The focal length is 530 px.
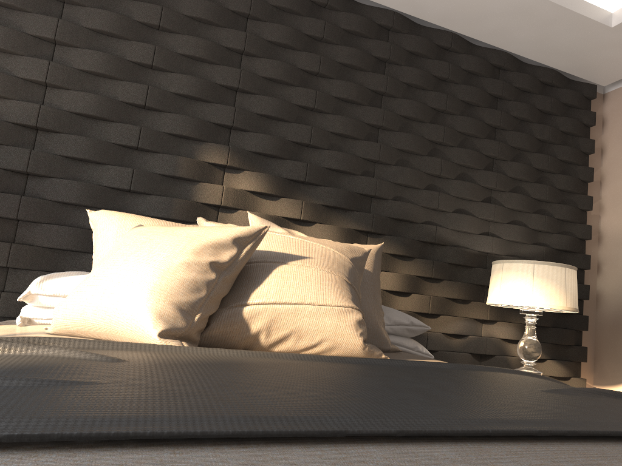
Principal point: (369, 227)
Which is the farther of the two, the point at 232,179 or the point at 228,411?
the point at 232,179

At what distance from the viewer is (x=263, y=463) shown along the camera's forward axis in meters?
0.60

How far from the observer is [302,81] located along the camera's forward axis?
111 inches

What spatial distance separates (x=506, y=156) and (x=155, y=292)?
249cm

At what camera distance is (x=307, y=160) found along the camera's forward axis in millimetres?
2801

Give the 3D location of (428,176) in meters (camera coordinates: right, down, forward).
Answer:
(0.34, -0.30, 3.09)

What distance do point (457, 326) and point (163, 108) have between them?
6.27 ft

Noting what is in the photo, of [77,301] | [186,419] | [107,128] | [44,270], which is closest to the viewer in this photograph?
[186,419]

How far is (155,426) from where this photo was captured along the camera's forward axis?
61 cm

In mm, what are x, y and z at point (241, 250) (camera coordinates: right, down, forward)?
(-372, 66, 1549)

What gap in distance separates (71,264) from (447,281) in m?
1.89

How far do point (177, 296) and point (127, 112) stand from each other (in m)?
1.42

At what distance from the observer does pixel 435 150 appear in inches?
124

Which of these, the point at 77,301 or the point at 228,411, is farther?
the point at 77,301

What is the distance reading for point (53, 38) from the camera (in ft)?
7.61

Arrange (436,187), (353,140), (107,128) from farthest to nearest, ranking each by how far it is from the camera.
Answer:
(436,187)
(353,140)
(107,128)

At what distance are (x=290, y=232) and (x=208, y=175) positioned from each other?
668mm

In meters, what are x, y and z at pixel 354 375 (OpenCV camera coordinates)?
(-0.03, 0.30, 1.10)

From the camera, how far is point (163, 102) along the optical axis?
2.49 metres

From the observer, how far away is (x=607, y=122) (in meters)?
3.79

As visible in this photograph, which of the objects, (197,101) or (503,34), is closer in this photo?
(197,101)

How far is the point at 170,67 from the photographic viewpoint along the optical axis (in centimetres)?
253

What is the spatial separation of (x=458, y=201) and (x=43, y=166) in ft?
6.93
